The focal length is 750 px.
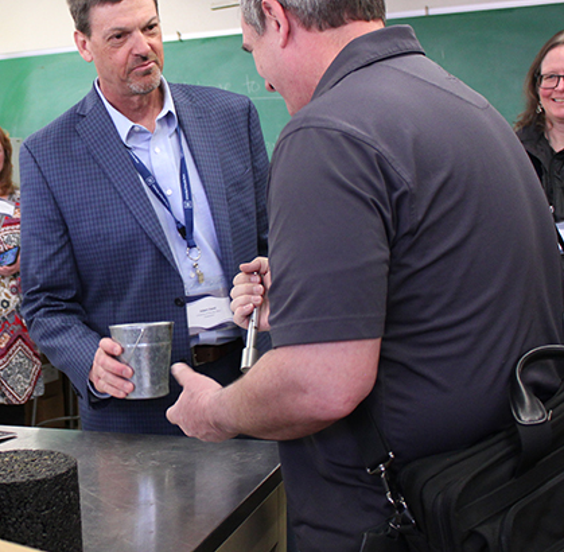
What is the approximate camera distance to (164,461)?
1.17m

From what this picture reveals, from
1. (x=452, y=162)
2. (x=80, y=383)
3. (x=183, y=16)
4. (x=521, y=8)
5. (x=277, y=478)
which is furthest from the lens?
(x=183, y=16)

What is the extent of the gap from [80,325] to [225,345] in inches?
11.4

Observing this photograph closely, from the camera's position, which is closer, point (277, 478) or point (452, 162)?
point (452, 162)

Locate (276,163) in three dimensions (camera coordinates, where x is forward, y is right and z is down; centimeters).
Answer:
(83, -1, -13)

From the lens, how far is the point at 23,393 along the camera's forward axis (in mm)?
3277

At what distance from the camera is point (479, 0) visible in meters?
4.18

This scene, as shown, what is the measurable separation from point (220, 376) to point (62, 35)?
4.21m

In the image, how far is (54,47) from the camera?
5.04 meters

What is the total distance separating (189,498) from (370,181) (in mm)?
522

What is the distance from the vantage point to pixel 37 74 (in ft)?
16.6

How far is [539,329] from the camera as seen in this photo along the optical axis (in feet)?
2.91

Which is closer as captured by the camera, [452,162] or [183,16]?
[452,162]

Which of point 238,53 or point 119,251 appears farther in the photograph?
point 238,53

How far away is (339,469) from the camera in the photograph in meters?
0.88

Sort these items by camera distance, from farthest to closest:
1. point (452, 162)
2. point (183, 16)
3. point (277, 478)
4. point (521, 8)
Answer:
point (183, 16) > point (521, 8) > point (277, 478) > point (452, 162)

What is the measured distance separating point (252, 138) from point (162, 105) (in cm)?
22

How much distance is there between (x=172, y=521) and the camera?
0.95 m

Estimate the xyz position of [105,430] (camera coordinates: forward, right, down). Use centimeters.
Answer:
(154, -36, 31)

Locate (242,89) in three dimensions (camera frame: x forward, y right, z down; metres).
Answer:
(4.65, -0.25, -1.18)

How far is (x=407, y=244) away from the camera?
80 centimetres

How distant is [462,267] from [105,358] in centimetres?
60

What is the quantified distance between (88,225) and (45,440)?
1.44 feet
